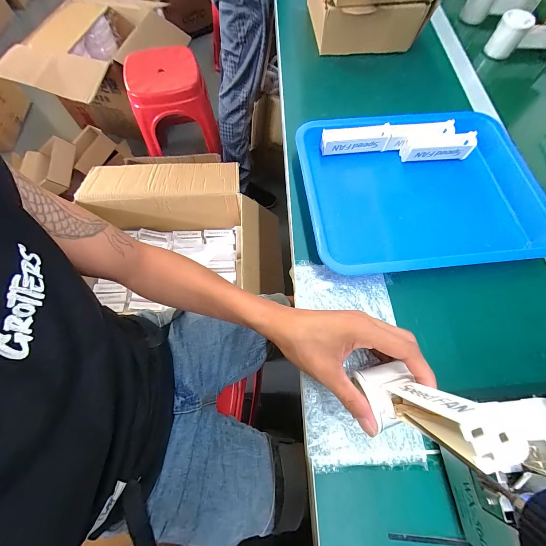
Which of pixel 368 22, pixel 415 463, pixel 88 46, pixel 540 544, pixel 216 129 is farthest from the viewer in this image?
pixel 88 46

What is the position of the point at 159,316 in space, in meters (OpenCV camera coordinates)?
(-0.224, 0.086, 0.504)

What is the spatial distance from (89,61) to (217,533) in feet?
6.024

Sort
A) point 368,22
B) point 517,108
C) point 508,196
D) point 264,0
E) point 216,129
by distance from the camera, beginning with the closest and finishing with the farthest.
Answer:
point 508,196
point 368,22
point 517,108
point 264,0
point 216,129

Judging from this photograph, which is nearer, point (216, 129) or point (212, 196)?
point (212, 196)

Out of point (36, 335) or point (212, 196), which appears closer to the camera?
point (36, 335)

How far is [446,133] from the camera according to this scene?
0.407m

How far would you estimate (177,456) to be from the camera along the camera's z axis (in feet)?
1.269

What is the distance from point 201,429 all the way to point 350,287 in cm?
34.5

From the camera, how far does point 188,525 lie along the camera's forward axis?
0.388 m

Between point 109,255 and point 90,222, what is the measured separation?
0.142ft

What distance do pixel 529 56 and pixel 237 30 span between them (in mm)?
756

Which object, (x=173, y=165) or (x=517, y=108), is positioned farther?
(x=173, y=165)

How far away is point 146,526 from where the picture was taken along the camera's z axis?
365 mm

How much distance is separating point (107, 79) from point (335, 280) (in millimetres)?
1535

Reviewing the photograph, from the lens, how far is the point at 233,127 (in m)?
0.991

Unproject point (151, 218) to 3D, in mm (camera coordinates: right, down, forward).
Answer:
(-407, -182, 852)

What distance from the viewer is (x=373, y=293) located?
1.075 ft

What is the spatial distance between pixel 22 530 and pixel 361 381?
0.915 feet

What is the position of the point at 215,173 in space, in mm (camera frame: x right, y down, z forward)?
(-192, -329, 847)

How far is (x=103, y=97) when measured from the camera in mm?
1291

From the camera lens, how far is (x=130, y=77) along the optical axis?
103.6cm

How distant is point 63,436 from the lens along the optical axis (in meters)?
0.223
